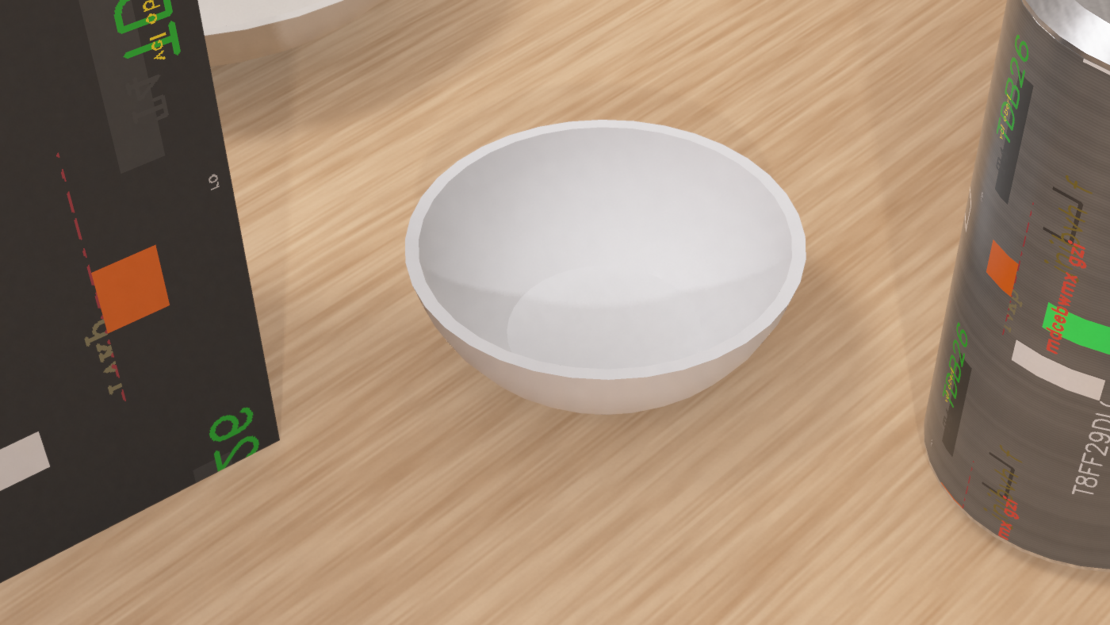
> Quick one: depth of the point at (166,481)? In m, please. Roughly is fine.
Approximately 0.35 m.
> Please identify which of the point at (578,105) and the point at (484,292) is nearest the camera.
The point at (484,292).
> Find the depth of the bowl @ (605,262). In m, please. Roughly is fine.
Approximately 0.40 m.
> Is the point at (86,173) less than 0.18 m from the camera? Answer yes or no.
No.
